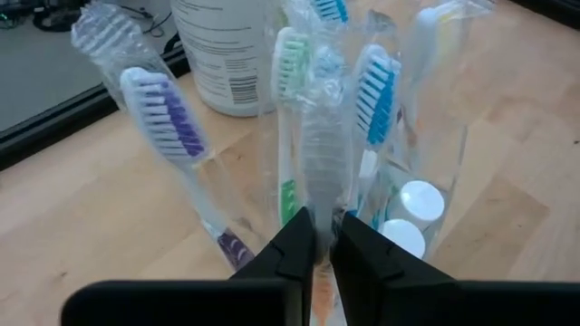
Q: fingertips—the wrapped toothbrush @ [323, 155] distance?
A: It measures 0.030 m.
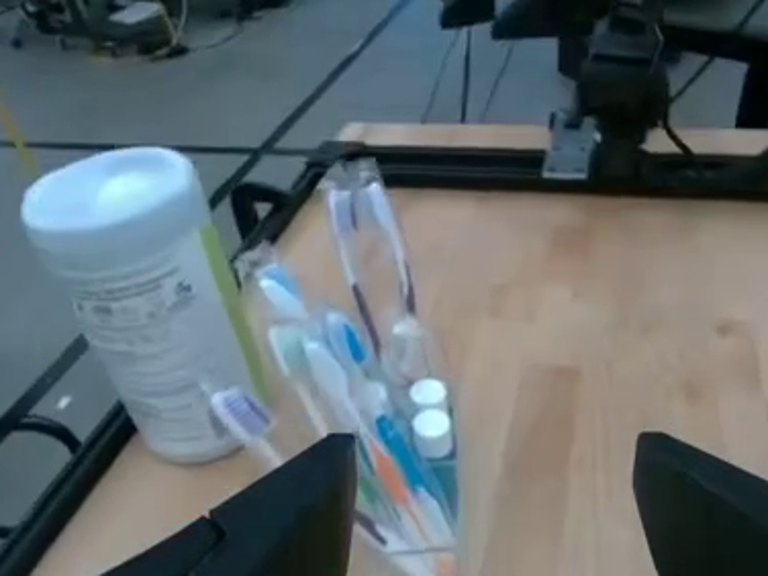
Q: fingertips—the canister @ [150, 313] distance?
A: It measures 0.356 m.
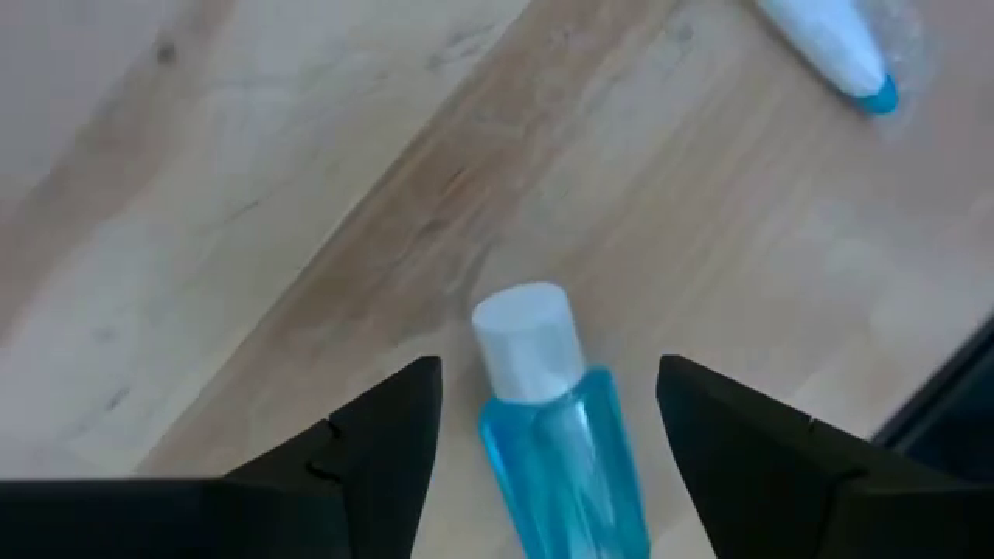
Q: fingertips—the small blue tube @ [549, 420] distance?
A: It measures 0.022 m.
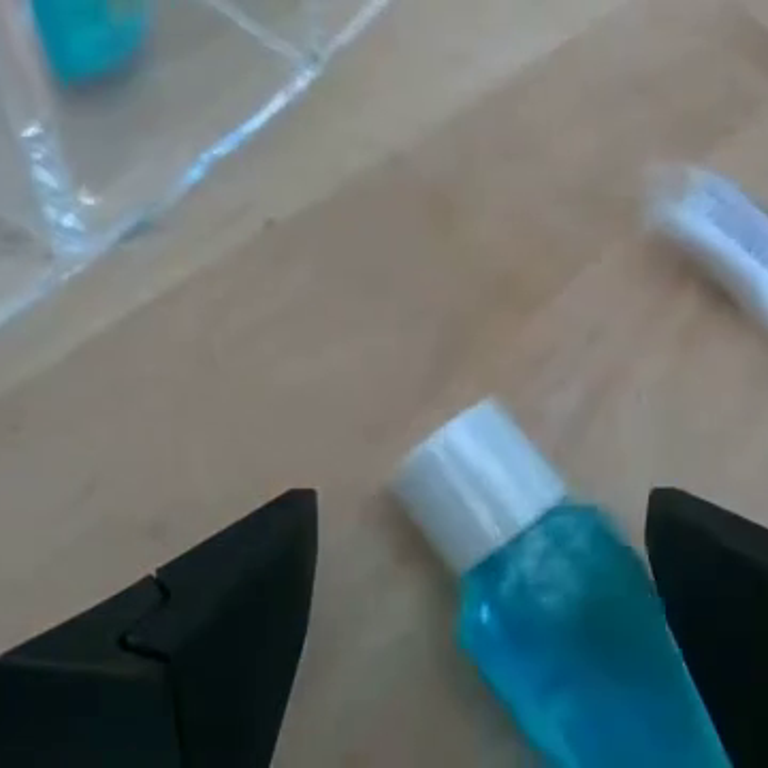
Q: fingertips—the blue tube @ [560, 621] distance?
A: It measures 0.020 m.
